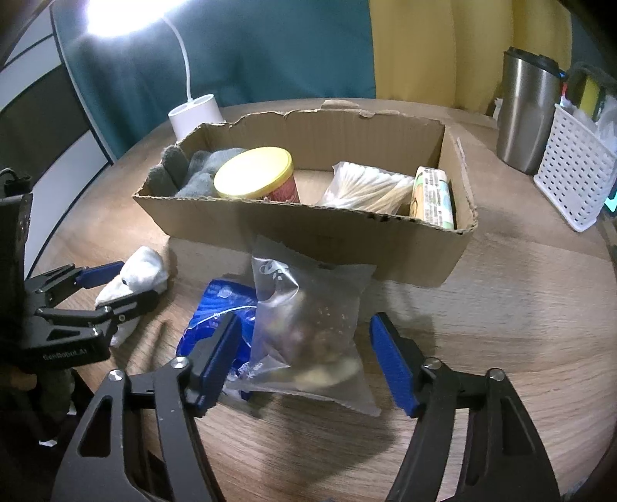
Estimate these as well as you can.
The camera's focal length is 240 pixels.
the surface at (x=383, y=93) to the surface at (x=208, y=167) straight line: 38.5 centimeters
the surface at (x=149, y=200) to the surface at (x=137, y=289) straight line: 7.4 centimeters
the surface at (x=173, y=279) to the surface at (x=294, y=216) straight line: 13.9 centimeters
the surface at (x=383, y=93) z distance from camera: 37.9 centimeters
